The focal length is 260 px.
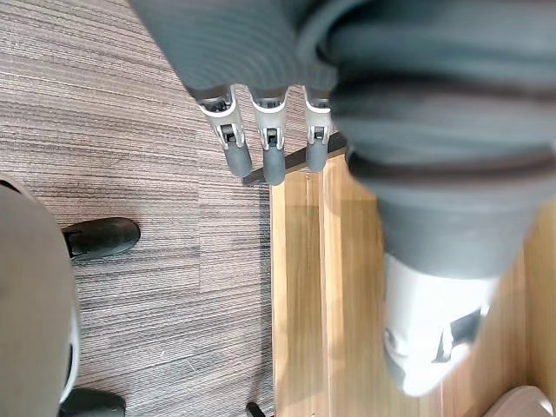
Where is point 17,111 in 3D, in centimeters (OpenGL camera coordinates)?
(-43.2, 16.7, -41.9)

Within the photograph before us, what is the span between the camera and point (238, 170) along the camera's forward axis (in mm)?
172

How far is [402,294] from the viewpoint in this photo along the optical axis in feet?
0.214

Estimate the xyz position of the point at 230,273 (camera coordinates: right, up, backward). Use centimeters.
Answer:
(-12.3, -12.9, -58.6)

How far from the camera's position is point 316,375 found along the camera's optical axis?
1.864 ft

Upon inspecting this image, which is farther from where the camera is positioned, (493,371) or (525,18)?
(493,371)

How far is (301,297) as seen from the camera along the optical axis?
558 mm

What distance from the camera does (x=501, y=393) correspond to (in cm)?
27.8

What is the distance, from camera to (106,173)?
18.74 inches

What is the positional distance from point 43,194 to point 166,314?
29.6cm

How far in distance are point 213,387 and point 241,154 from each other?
583 mm

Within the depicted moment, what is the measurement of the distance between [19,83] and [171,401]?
0.626m

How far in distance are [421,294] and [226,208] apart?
0.549 metres

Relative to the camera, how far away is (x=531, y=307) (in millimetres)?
327

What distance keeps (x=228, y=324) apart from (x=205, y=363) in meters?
0.087

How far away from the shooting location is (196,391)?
1.785 ft

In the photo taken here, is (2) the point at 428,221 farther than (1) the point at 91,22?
No

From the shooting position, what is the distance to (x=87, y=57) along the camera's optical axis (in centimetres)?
46.6

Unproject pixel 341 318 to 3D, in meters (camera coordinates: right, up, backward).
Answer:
(0.081, -0.148, -0.378)

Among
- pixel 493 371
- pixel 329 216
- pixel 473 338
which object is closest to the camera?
pixel 473 338

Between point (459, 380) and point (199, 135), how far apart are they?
56.6 cm

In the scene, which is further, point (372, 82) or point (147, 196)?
point (147, 196)

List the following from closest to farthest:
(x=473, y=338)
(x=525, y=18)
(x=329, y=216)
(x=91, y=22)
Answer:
(x=525, y=18) < (x=473, y=338) < (x=329, y=216) < (x=91, y=22)
